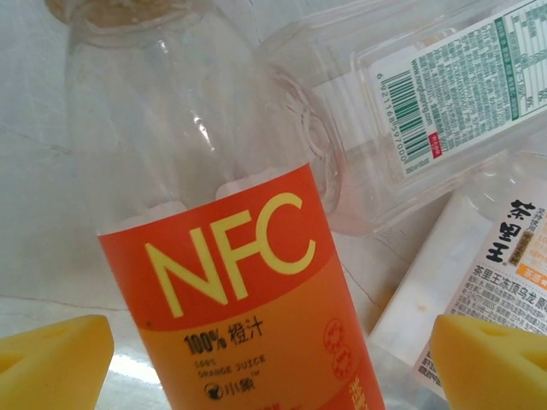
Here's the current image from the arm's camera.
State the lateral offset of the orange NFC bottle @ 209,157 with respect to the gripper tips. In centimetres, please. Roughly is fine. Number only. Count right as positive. -2
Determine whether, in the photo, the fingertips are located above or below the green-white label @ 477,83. below
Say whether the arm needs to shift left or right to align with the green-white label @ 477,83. right
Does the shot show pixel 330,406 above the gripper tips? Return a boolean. false
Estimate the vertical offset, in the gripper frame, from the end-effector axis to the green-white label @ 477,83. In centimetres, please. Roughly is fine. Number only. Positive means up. 6
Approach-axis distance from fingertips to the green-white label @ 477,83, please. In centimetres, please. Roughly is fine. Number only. 2
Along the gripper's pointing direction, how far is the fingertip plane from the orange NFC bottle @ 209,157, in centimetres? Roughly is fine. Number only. 5
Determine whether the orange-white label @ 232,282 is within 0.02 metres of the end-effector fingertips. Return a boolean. false
